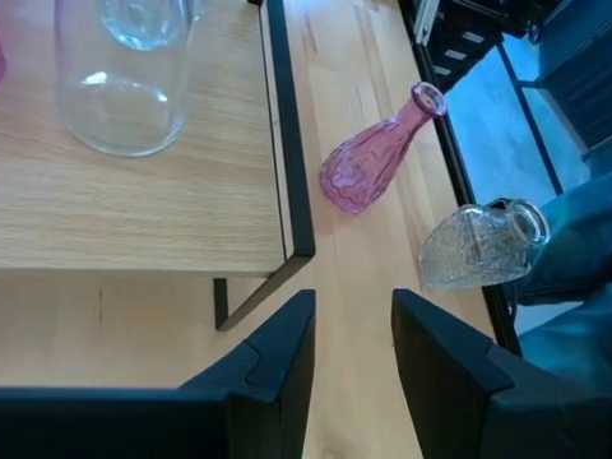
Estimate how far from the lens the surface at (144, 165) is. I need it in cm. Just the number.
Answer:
20.2
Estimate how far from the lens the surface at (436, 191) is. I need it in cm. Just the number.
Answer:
51.1
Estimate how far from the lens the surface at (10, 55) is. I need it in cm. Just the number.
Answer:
19.8
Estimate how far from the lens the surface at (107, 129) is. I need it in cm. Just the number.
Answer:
20.2
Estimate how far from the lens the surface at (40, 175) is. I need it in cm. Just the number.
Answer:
18.0
